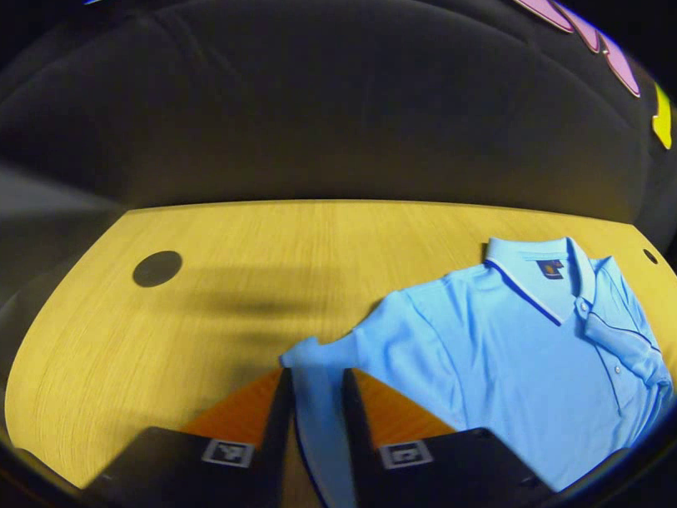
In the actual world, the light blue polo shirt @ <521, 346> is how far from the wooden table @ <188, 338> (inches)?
Just about 9.7 inches.
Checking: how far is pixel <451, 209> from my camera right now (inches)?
Around 12.5 inches.
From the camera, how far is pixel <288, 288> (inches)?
Around 8.2 inches.
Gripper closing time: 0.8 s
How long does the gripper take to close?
The gripper takes 0.8 s to close.
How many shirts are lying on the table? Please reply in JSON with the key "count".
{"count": 1}
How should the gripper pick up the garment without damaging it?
Pinch the fabric gently and lift slowly.
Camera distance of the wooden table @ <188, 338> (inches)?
It's roughly 6.4 inches from the lens.
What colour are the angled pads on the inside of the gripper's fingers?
The pads on the gripper's fingers are orange.
